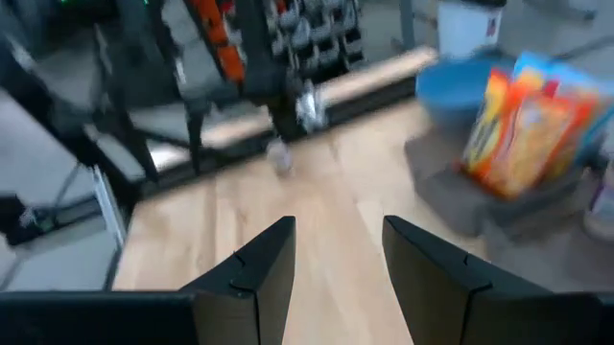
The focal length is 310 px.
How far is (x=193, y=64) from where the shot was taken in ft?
8.055

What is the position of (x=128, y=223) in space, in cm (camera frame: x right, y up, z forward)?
(-36.0, -9.9, 61.5)

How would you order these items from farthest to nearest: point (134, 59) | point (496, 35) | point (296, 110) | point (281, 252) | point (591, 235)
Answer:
point (496, 35) → point (296, 110) → point (591, 235) → point (134, 59) → point (281, 252)

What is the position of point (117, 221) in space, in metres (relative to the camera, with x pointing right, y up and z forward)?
(-0.360, -0.090, 0.581)

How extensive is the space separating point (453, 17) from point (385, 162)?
1.794 meters

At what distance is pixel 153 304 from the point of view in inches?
1.35

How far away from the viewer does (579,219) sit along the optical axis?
0.364 metres

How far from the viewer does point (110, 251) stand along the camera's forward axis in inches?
22.60

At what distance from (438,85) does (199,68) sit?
7.605 ft

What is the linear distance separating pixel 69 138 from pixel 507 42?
281.4 centimetres

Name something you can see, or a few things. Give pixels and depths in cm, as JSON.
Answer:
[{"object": "orange packet", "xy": [528, 119], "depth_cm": 35.8}]

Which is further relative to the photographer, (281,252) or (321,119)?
(321,119)

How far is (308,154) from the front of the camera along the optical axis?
1.998ft

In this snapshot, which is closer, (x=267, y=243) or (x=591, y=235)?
(x=267, y=243)

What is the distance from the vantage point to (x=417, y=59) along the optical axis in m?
0.745

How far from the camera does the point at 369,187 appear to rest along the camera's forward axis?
50.2cm

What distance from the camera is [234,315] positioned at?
0.046 meters

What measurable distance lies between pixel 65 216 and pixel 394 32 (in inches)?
122.82
